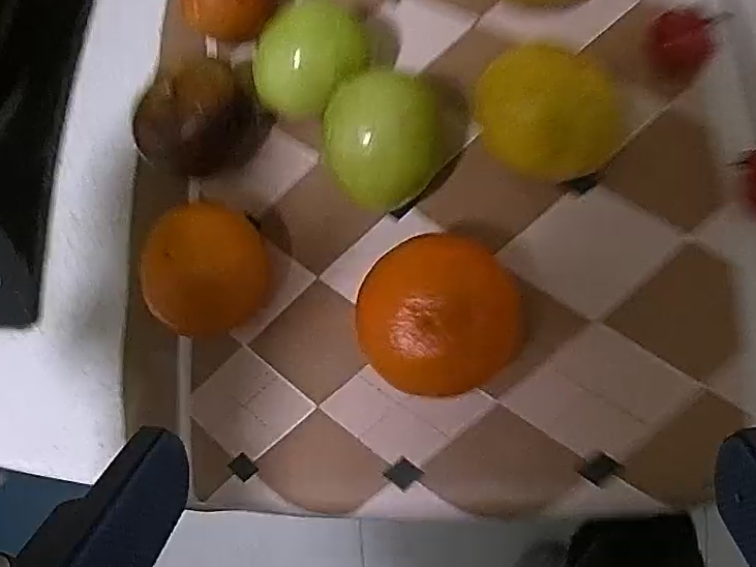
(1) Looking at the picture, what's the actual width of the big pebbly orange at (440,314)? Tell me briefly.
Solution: The big pebbly orange at (440,314) is roughly 6.4cm across.
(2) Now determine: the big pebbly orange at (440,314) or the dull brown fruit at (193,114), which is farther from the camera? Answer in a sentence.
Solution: Comparing the dull brown fruit at (193,114) and the big pebbly orange at (440,314), the more distant object is the dull brown fruit.
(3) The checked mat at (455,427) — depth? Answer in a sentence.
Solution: Along the camera's viewing axis, the checked mat at (455,427) is 26.3cm out.
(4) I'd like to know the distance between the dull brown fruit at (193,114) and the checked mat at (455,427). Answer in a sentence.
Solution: The distance from the dull brown fruit at (193,114) to the checked mat at (455,427) is 18.8cm.
